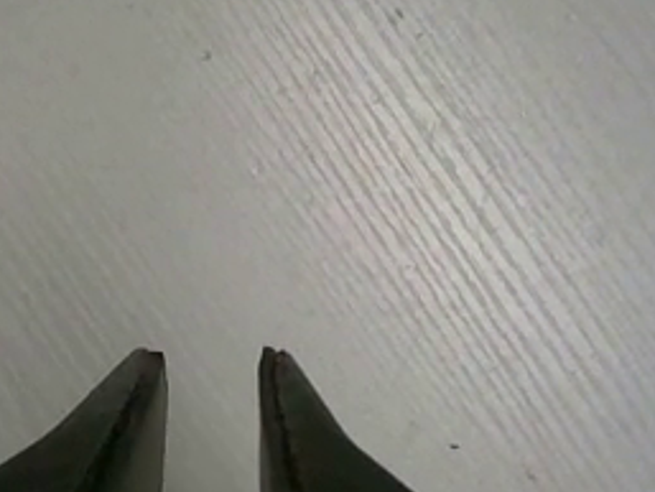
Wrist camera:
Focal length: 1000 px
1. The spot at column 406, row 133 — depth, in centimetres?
about 27.4 cm
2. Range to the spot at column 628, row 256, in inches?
about 10.7 in
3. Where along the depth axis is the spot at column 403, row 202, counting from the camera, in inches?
about 10.7 in
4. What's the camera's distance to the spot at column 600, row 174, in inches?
about 10.8 in
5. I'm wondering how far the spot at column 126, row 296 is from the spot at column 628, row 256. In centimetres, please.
about 13.5 cm
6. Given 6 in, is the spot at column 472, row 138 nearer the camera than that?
no
